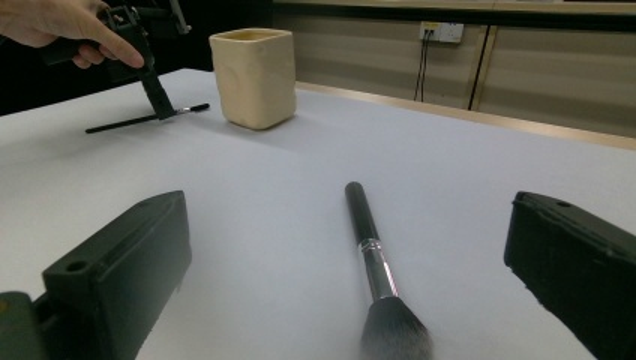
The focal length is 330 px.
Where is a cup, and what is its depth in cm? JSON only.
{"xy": [252, 51], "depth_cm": 35.7}
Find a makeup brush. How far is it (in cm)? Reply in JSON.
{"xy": [396, 341], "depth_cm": 15.1}
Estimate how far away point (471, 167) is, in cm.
32.9
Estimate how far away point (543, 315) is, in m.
0.187
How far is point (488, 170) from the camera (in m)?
0.323
